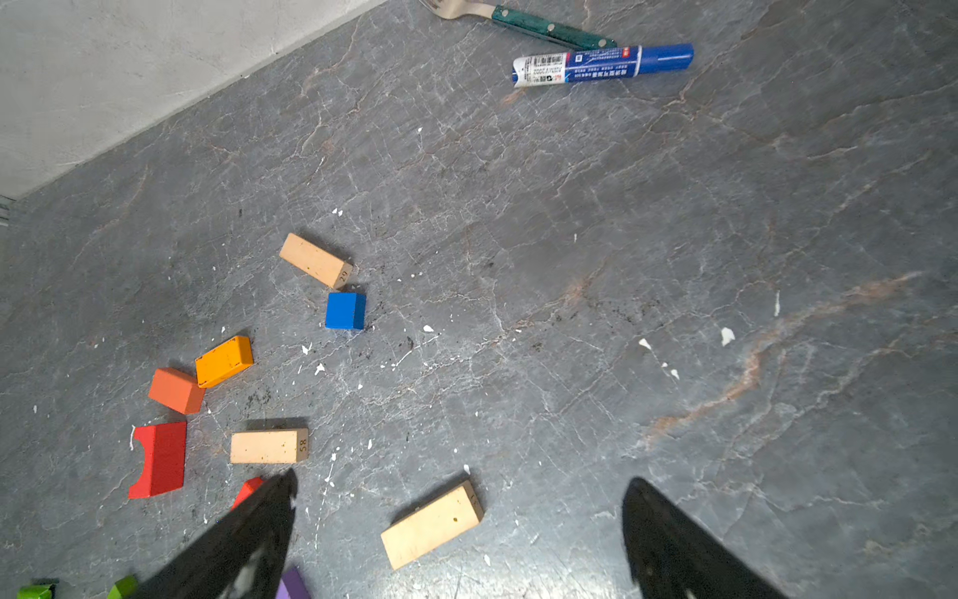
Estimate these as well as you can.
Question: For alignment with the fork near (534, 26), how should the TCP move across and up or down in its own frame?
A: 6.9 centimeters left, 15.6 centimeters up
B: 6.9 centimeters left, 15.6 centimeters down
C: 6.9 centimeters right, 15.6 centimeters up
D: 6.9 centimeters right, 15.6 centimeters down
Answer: C

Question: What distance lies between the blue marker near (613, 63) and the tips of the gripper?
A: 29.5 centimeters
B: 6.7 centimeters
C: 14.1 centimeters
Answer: A

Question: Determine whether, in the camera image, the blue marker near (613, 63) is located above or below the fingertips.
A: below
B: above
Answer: B

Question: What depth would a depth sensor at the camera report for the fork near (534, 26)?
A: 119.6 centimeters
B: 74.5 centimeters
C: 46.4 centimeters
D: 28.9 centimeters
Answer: D

